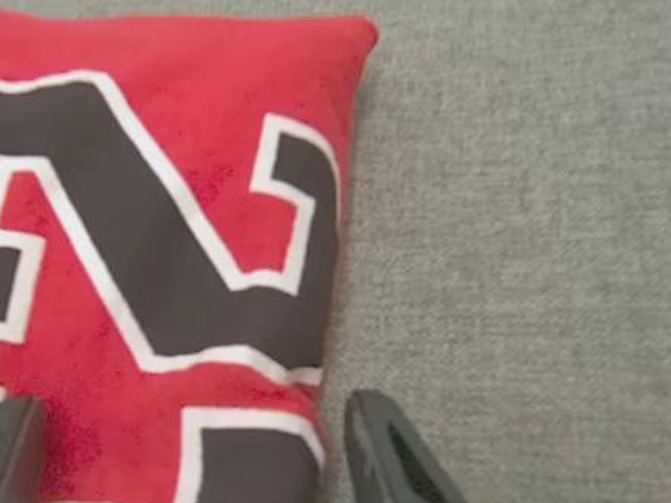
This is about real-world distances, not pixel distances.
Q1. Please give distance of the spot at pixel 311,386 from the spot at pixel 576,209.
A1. 5.1 centimeters

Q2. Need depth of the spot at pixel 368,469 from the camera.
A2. 9.5 centimeters

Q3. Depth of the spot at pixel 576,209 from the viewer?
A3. 12.8 centimeters

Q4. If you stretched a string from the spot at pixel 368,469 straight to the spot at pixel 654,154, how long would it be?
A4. 7.2 centimeters

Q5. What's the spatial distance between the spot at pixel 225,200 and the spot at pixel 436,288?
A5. 3.6 centimeters

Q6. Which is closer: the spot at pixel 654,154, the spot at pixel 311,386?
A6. the spot at pixel 311,386

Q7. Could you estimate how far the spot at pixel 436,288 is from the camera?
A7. 12.3 centimeters

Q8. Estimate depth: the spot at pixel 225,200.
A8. 11.5 centimeters

